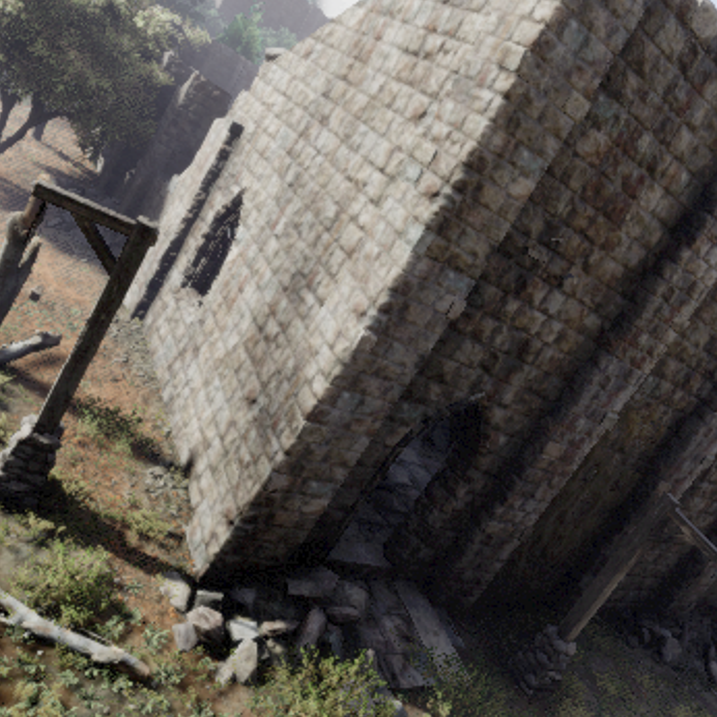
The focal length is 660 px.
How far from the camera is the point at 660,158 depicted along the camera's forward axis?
33.6 feet

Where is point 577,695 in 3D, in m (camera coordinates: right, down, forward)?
(4.61, 6.99, 13.87)

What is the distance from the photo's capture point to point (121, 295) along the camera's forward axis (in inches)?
378

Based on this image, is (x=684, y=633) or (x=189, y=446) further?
(x=684, y=633)

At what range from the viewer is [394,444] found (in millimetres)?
11543

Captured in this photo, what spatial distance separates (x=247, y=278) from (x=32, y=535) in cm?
611

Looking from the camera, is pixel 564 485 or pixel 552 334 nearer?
pixel 552 334

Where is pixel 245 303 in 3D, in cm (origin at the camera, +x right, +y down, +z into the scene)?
(-223, -115, 1370)

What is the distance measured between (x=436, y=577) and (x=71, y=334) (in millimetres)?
9882

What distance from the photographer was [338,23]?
1390cm

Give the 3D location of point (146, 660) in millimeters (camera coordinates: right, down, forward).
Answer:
(-2761, 3968, 9396)

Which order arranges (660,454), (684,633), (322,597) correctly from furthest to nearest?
(684,633) > (660,454) > (322,597)

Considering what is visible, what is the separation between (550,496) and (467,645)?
339 cm

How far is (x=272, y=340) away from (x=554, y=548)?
27.0ft

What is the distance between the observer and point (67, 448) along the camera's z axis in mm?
12296

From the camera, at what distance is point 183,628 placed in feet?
32.4

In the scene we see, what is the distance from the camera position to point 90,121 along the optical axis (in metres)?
21.2

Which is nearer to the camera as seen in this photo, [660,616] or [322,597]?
[322,597]

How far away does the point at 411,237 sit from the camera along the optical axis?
29.9 feet

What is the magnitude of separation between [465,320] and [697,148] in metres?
4.88

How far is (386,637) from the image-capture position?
1200 centimetres

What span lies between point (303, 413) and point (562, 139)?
5.47 meters

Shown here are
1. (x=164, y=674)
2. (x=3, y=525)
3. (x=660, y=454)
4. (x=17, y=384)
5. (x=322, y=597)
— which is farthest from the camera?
(x=660, y=454)
